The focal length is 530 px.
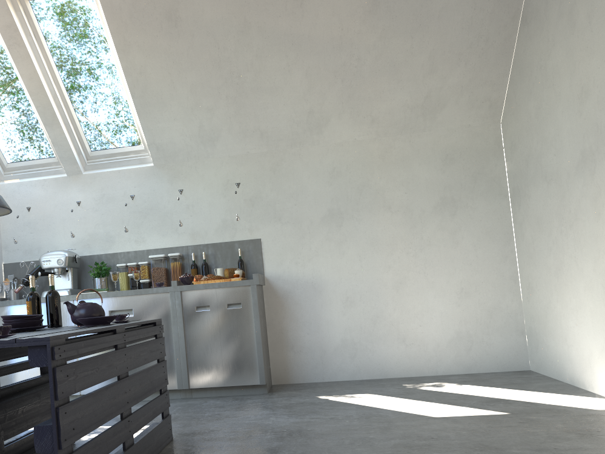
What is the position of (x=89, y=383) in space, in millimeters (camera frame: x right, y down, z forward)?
(-935, 680, 2177)

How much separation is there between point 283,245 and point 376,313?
1.13m

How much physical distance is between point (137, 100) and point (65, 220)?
5.10 ft

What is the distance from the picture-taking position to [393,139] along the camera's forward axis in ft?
18.0

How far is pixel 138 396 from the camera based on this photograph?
2.77m

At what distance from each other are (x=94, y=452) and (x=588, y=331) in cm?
352

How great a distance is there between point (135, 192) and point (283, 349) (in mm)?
2237

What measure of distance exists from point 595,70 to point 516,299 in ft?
7.39

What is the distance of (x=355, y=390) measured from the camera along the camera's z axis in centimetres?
465

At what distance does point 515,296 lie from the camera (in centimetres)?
526

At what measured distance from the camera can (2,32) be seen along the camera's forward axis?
455 centimetres

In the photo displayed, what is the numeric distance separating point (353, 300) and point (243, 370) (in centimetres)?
132

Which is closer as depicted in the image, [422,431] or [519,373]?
[422,431]

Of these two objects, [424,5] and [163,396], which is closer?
[163,396]

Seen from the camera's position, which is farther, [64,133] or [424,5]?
[64,133]

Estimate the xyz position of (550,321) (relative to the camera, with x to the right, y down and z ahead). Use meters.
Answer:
(2.05, 0.80, 4.69)

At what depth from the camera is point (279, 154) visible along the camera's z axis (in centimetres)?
549

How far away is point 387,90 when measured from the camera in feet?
17.0

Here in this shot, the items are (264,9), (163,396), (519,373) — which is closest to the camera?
(163,396)

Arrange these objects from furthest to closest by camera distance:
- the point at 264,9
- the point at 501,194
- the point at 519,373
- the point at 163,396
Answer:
the point at 501,194 > the point at 519,373 > the point at 264,9 > the point at 163,396

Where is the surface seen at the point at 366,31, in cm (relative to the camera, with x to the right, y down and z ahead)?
(55, -166, 482)

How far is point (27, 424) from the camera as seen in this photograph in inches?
115

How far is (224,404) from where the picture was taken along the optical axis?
14.3 feet
